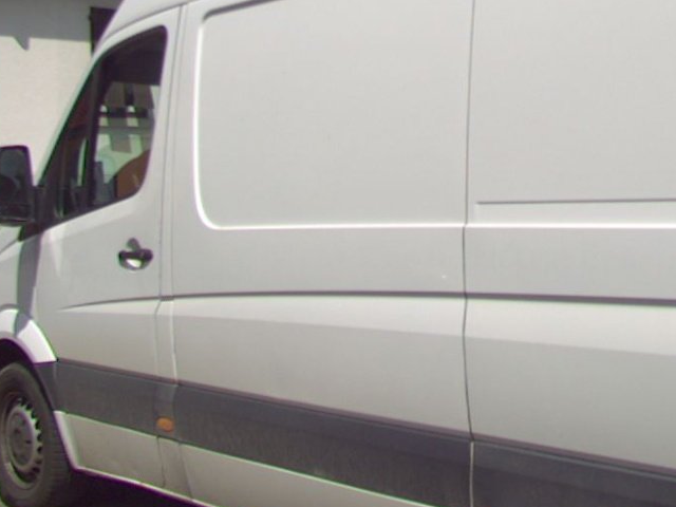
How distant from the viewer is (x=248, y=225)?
3.65m

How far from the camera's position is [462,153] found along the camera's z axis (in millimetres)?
2926

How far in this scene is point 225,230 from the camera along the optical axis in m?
3.75

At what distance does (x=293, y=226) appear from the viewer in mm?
3464

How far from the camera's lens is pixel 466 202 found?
9.51 ft

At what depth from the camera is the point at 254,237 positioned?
360cm

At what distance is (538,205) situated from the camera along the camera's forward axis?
2.71 metres
